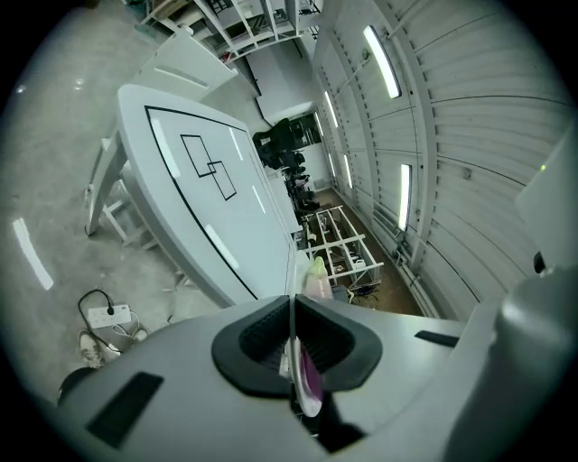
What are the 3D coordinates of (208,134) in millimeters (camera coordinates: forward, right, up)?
(276, -205, 244)

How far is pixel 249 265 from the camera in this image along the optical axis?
0.346m

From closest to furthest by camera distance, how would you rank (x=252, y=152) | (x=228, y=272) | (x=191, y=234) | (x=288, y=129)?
(x=191, y=234) → (x=228, y=272) → (x=252, y=152) → (x=288, y=129)

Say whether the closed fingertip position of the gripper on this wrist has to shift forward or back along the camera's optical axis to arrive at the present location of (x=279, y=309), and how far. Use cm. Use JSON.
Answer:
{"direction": "back", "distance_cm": 2.3}

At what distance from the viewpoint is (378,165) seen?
114.22 inches

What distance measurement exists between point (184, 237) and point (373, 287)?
3279mm

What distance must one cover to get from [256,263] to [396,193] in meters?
3.501

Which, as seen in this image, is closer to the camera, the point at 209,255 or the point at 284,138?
the point at 209,255

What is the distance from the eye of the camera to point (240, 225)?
0.353 m

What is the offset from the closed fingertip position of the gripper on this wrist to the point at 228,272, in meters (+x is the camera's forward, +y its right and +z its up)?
(0.156, -0.133, -0.034)

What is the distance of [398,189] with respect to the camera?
2467 millimetres

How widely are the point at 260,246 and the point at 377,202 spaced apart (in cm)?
405.7

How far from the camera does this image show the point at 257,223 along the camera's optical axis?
45.8 cm

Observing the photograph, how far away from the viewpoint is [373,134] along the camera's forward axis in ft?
8.437

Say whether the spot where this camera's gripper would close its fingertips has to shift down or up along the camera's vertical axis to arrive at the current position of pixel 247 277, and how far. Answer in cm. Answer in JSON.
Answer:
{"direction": "down", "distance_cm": 6.5}

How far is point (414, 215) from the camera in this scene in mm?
2113

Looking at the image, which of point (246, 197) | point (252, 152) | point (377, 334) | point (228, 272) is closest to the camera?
point (377, 334)

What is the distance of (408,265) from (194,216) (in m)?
3.603

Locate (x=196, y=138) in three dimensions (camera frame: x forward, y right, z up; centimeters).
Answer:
(23.5, -20.5, 20.5)

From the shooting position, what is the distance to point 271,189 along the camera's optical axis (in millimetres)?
717

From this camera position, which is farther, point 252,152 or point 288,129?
point 288,129

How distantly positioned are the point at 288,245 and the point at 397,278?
10.462 ft

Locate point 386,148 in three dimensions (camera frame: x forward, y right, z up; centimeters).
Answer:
(236.4, 214.8, 181.3)

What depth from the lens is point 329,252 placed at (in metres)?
3.294

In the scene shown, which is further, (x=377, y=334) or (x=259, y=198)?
(x=259, y=198)

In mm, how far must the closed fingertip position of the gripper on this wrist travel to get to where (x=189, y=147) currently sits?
321

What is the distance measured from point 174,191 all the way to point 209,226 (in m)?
0.089
